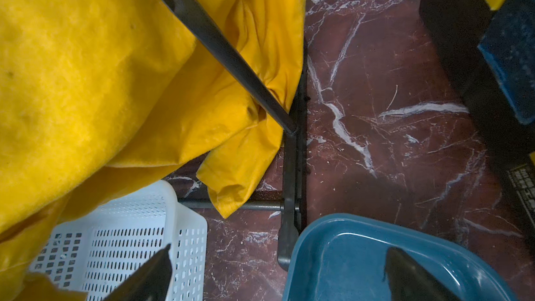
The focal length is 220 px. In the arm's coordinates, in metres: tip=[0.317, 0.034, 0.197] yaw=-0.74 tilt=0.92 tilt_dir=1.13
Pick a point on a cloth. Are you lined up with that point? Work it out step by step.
Cloth: at (105, 99)
Where the gripper would land if it went straight down: (335, 245)
Offset right in the picture ≈ -0.080 m
Offset up in the picture ≈ 0.069 m
Picture right, in the arm's axes = (cos(yaw), sin(yaw)) = (cos(-0.74), sin(-0.74)) = (0.738, -0.674)
Picture up, in the arm's axes = (-sin(yaw), cos(yaw)) = (0.674, 0.738)
Move = offset right × picture right + offset up × picture up = -0.080 × (0.738, -0.674) + 0.069 × (0.674, 0.738) = (-0.013, 0.105) m
Goal = tip + move = (0.317, 0.034) + (-0.013, 0.105) = (0.304, 0.139) m
Distance to move = √((-0.013)² + 0.105²) = 0.106 m
Lined up (within 0.02 m)? 0.106 ≥ 0.02, so no
